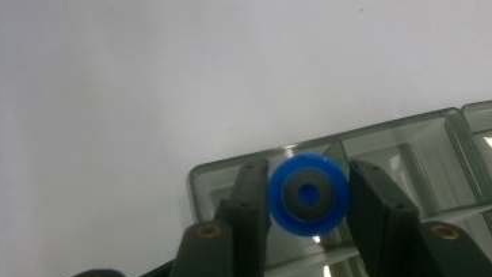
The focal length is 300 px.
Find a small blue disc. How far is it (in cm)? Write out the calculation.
Location: (319, 196)
Edges: (309, 154), (309, 235)
Apparent size = 235 - 154 = 81 px
Actual size: about 2.4 cm
Distance from the camera = focal length * actual size / apparent size = 300 * 2.4 / 81 = 8.9 cm
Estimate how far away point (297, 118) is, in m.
0.174
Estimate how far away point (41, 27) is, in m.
0.166
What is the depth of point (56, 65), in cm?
16.1
